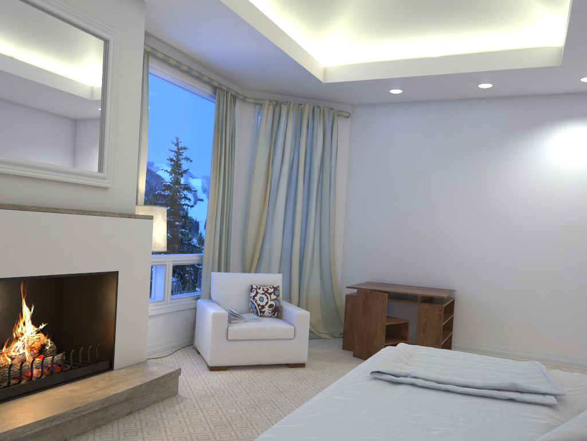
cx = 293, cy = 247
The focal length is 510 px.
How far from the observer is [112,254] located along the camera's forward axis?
3.04 meters

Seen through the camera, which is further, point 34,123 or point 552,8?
point 552,8

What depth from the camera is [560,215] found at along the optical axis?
185 inches

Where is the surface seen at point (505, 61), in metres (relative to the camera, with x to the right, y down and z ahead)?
(1.73, -1.51, 4.13)

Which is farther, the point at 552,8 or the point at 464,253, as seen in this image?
the point at 464,253

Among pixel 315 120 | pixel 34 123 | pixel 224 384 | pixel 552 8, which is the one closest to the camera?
pixel 34 123

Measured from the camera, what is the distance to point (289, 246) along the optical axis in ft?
17.5

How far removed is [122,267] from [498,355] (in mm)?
3648

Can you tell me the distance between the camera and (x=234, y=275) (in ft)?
14.2

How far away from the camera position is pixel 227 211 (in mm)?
4885

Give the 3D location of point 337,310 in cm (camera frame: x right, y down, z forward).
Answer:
(47, 67, 549)

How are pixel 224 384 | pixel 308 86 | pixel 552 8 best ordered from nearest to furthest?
1. pixel 224 384
2. pixel 552 8
3. pixel 308 86

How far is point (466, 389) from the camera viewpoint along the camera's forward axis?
184cm

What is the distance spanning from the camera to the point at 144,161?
3791mm

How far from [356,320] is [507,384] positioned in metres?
2.68

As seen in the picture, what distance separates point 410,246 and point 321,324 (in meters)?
1.24

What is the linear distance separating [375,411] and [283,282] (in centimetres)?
370

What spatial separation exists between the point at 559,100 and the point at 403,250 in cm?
201

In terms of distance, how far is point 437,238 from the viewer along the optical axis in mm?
5170

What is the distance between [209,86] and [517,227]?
3.18 metres

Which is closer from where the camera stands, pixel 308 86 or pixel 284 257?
pixel 308 86

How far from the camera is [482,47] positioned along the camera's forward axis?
4.30 m

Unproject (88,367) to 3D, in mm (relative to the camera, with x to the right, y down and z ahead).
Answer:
(-1191, 693, 2950)
